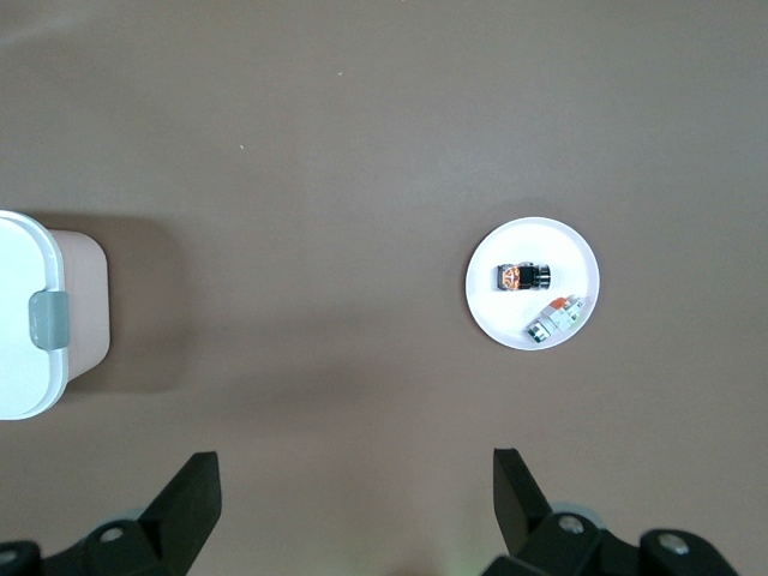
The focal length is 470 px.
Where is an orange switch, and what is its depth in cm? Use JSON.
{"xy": [523, 277], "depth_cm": 63.4}
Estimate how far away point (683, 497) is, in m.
0.694
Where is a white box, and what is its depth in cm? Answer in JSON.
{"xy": [22, 316], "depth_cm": 50.8}
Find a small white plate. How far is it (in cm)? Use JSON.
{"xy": [549, 244], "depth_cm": 64.7}
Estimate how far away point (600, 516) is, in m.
0.698
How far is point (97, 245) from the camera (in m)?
0.638
